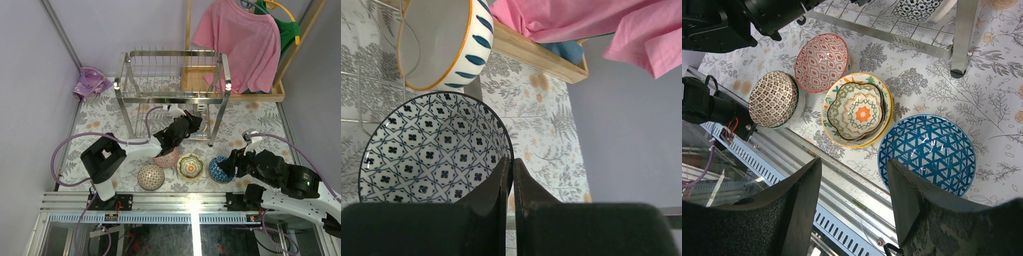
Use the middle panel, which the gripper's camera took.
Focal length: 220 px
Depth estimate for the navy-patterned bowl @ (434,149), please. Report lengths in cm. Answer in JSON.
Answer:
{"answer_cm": 19.2}
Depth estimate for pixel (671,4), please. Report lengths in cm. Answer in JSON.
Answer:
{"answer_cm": 29.0}
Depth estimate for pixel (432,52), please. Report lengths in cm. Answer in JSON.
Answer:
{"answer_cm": 22.7}
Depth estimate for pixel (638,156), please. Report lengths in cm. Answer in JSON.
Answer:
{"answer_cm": 53.9}
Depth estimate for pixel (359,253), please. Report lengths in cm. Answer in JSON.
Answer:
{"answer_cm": 2.9}
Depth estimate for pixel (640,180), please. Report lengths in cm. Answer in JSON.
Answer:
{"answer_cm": 53.6}
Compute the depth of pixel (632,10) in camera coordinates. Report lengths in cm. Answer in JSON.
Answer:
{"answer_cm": 32.6}
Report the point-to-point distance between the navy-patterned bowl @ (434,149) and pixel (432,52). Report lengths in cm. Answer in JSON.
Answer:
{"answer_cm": 10.1}
